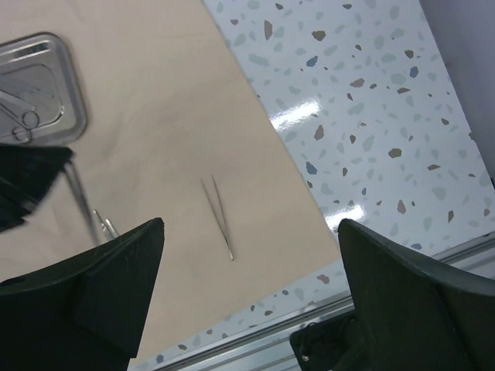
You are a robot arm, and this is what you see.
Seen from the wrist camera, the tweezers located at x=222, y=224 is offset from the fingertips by 1.8 in to the left.
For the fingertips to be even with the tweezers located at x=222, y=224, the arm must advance 6.7 in.
